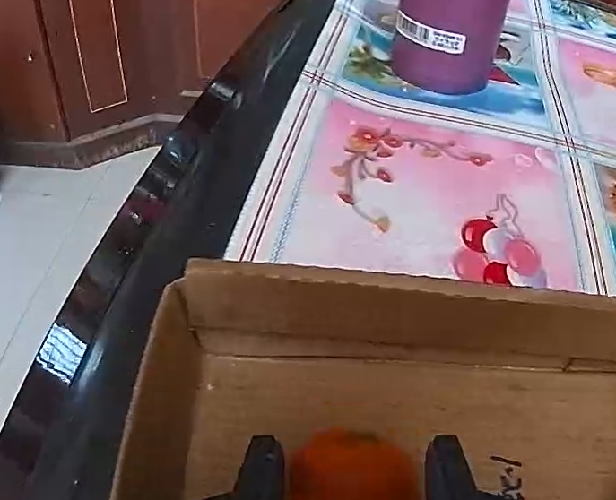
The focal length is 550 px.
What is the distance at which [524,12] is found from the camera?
383mm

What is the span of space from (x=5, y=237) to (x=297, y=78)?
1203 mm

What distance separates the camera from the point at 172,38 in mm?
1251

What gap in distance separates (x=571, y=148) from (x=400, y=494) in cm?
23.1

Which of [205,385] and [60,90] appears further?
[60,90]

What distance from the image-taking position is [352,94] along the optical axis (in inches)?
11.43

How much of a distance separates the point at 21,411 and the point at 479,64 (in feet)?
0.936

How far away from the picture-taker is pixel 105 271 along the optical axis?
0.204m

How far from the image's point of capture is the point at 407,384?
0.552ft

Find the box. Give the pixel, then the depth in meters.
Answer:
(454,323), 0.160 meters

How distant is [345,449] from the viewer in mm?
123

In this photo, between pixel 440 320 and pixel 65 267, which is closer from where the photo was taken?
pixel 440 320

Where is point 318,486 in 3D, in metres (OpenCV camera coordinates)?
(0.002, 0.054, 0.118)

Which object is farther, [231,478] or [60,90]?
[60,90]

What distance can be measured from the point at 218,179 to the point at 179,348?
0.099 meters

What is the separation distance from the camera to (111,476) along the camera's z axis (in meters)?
0.148

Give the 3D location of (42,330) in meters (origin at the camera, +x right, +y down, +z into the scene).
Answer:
(-0.560, 0.155, 1.055)

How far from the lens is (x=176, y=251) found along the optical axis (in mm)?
206
